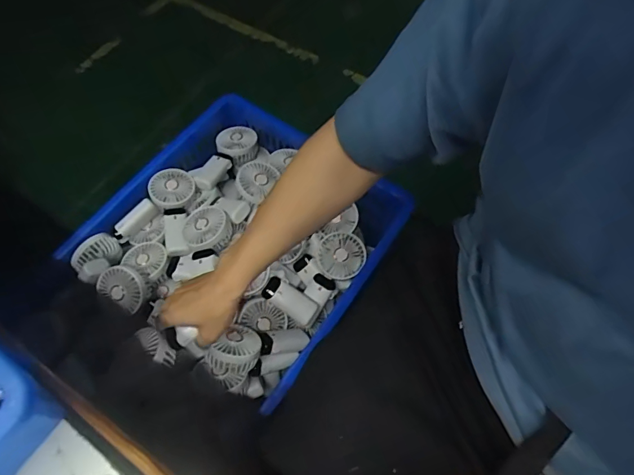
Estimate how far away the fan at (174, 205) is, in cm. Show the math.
Edge pixels: (160, 171), (187, 254)
Actual span ≈ 17.1 cm
Apparent span = √((187 - 160)² + (254 - 171)²) = 87 px
Focal length ≈ 430 px
Depth = focal length × actual span / apparent span = 430 × 17.1 / 87 = 84.5 cm
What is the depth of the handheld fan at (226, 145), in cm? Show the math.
Edge pixels: (192, 178), (255, 131)
Actual span ≈ 17.0 cm
Apparent span = √((255 - 192)² + (178 - 131)²) = 79 px
Depth = focal length × actual span / apparent span = 430 × 17.0 / 79 = 92.5 cm
